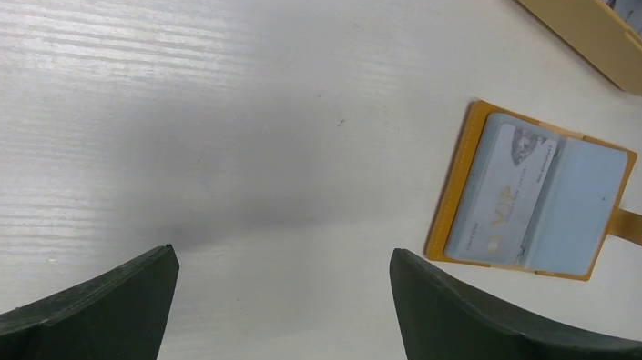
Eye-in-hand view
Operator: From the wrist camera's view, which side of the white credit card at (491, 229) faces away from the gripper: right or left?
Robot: Right
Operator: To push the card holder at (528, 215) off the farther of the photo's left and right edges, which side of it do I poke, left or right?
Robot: Right
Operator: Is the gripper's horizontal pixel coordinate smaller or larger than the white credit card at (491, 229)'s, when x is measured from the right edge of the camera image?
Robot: Larger
